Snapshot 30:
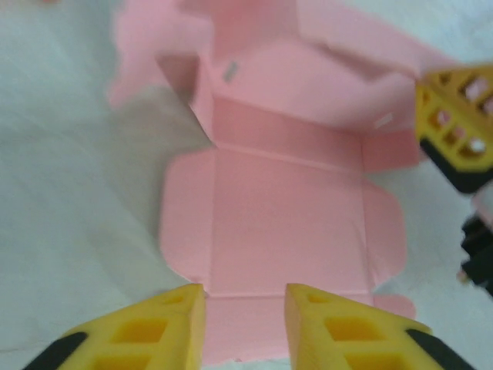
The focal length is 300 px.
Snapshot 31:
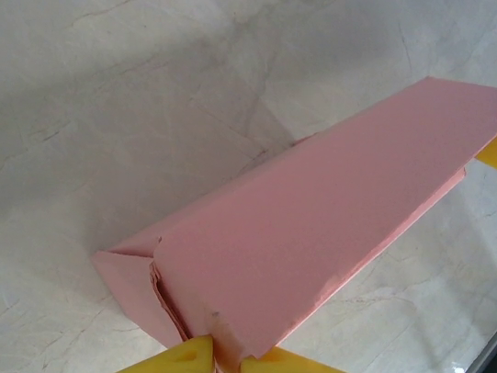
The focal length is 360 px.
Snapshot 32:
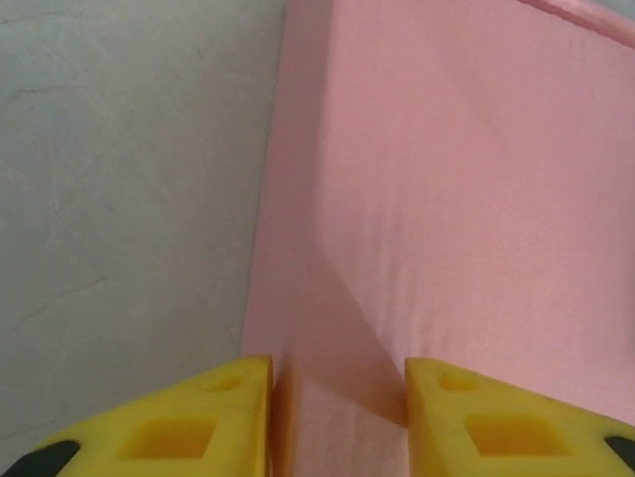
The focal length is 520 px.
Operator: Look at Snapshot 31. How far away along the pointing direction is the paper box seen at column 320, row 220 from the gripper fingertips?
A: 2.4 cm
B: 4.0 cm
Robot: A
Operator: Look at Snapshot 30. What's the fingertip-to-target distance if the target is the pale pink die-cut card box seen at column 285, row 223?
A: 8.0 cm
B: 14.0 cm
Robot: B
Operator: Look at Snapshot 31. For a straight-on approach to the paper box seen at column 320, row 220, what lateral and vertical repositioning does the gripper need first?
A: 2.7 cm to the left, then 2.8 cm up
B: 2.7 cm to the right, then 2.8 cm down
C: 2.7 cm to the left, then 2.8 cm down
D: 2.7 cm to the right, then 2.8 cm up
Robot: D
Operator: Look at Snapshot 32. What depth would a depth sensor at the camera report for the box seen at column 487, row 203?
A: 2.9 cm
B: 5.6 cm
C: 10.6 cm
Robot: C
